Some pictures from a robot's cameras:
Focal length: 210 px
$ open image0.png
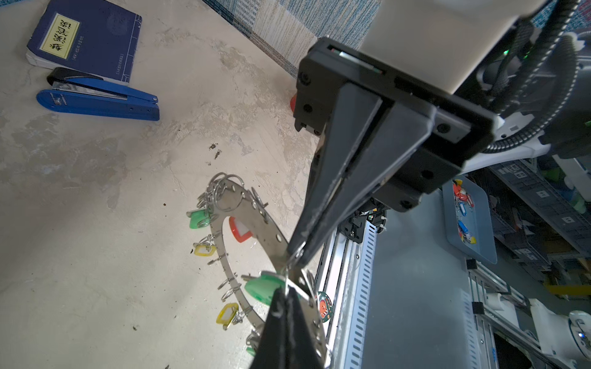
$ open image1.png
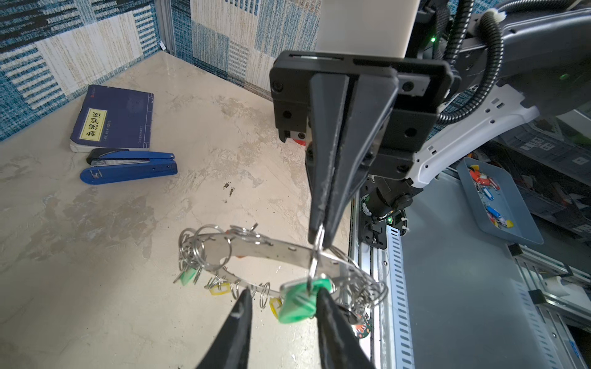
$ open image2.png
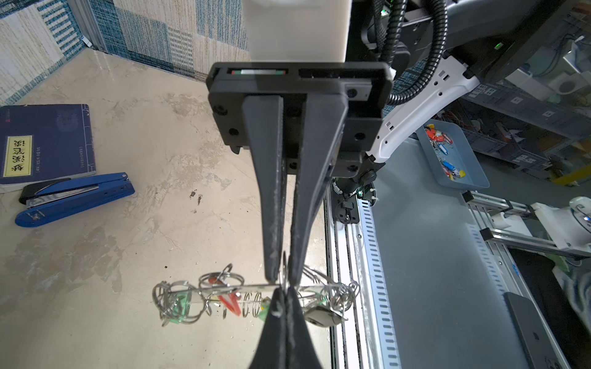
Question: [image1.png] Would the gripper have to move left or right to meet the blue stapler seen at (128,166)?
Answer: Left

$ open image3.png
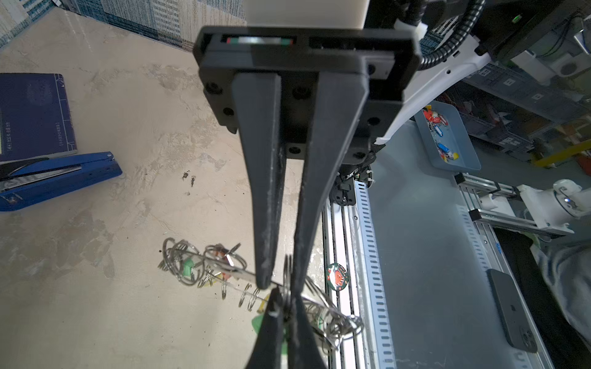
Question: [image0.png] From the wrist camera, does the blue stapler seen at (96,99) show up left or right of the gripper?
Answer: Left

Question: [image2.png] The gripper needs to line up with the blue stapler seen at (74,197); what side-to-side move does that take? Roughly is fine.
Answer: Left by 35 centimeters

